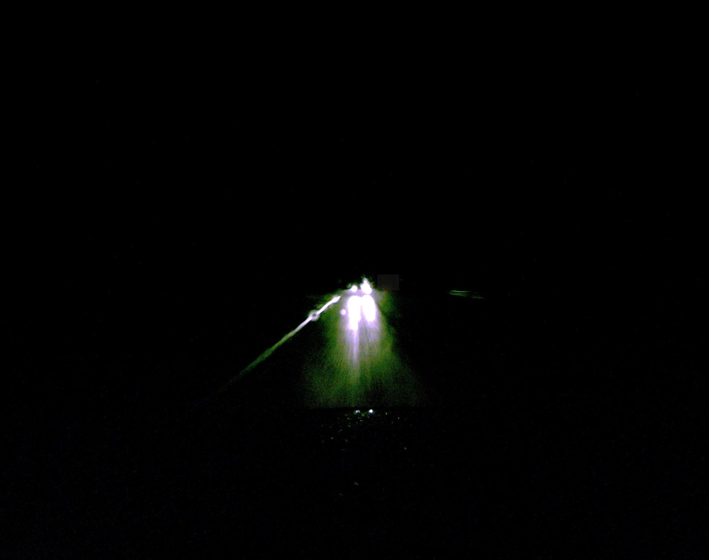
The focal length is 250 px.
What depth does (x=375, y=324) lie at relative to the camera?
944 centimetres

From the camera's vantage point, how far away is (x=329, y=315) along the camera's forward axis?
12.2 metres

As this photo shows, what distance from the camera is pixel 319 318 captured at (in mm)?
11555

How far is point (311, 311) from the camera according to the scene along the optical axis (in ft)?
40.8

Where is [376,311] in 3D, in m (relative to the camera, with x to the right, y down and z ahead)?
(1.09, 1.54, 13.34)

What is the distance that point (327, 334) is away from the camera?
8.01 meters

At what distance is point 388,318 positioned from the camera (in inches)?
421

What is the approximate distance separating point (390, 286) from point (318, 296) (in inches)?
824

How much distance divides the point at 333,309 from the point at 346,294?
50.0ft

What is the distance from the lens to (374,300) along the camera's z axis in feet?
68.1

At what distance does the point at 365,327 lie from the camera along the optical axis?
899 centimetres

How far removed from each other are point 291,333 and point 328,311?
20.0 feet

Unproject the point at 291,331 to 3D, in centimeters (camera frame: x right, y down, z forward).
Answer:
(-202, 151, 778)

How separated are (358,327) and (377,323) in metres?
0.91

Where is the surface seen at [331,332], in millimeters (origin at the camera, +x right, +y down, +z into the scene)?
(-803, 1644, 8332)

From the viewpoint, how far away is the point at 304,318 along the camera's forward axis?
1011 centimetres
